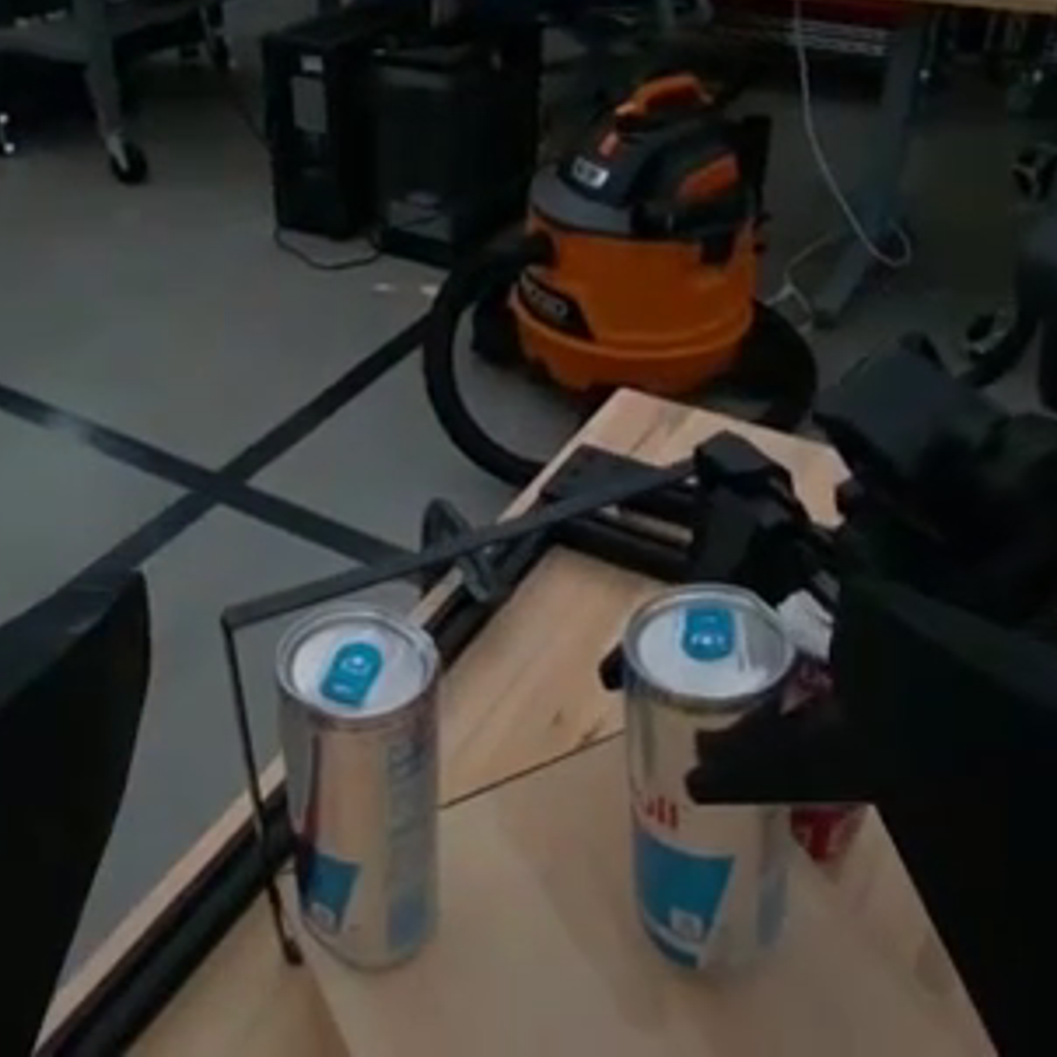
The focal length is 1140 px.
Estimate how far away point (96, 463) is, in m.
2.230
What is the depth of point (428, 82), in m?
2.701
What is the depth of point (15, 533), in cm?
206.2
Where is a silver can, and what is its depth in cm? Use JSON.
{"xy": [358, 656], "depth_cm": 37.0}
